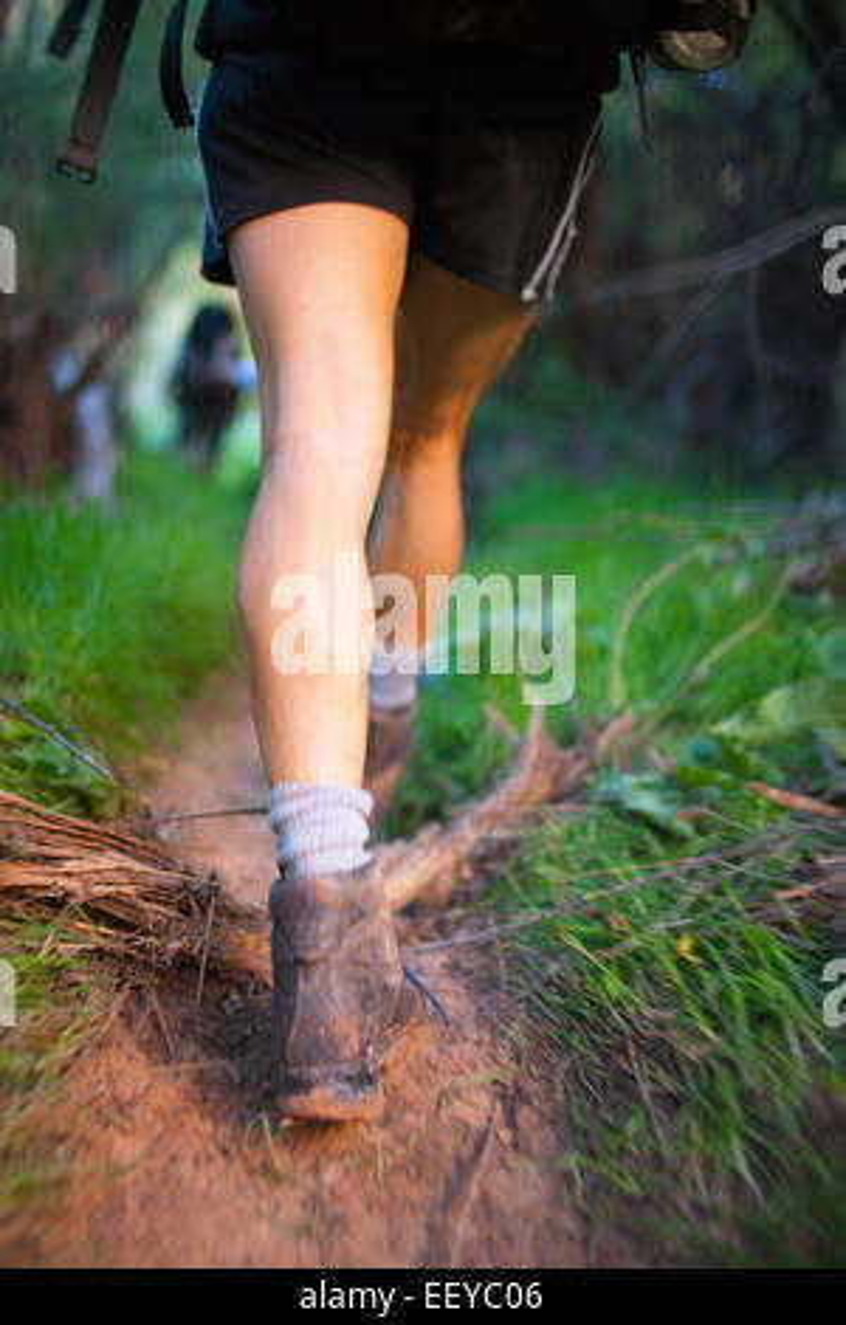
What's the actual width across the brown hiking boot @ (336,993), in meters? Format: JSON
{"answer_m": 0.105}
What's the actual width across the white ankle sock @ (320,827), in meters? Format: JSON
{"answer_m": 0.076}
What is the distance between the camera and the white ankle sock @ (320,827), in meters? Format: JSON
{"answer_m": 0.741}
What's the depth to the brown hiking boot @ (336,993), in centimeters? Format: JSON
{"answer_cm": 71.9}
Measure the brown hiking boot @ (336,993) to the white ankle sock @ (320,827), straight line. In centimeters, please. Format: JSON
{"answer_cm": 12.1}
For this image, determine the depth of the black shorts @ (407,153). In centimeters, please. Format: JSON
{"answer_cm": 86.1}
